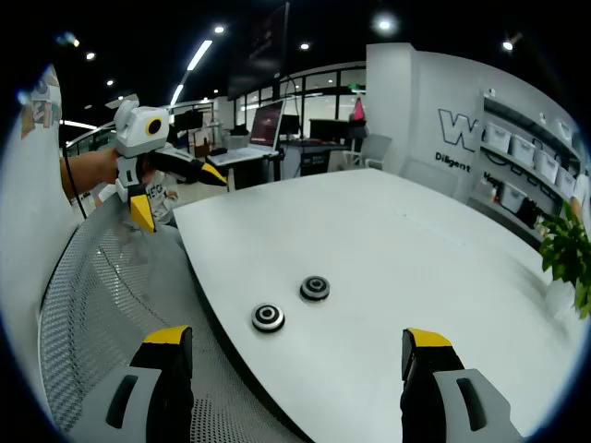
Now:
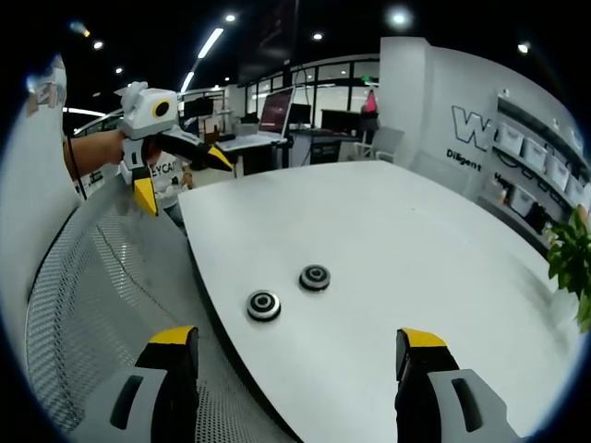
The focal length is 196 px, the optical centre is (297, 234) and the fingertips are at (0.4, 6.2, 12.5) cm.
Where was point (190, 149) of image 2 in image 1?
[184, 166]
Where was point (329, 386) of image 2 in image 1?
[335, 392]
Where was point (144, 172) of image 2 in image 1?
[140, 188]
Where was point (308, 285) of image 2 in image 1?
[309, 296]
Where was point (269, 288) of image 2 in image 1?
[272, 300]
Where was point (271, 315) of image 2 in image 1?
[276, 326]
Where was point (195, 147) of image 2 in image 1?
[188, 163]
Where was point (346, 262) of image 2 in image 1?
[344, 272]
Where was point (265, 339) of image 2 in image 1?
[271, 349]
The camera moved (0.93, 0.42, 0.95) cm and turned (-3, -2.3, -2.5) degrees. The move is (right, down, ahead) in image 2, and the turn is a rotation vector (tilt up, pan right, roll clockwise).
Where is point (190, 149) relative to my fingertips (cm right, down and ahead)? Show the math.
Match in image 1: (184, 166)
Lens distortion: too large to triangulate
Depth by eye ≈ 22.9 cm
Right of the camera ≈ -15.2 cm
Down from the camera ≈ -12.2 cm
From the fingertips = (right, down, depth) − fingertips = (-15.2, -12.2, 22.9) − (0.4, 6.2, 12.5) = (-15.6, -18.4, 10.4) cm
Would the fingertips close on that exact spot? no
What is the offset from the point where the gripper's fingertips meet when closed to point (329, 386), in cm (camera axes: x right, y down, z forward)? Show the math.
Match in image 1: (335, 392)
Lens distortion: too large to triangulate
Depth by eye ≈ 16.0 cm
Right of the camera ≈ 3.3 cm
Down from the camera ≈ 16.1 cm
From the fingertips = (right, down, depth) − fingertips = (3.3, 16.1, 16.0) − (0.4, 6.2, 12.5) = (2.9, 9.9, 3.5) cm
Would the fingertips close on that exact spot? no
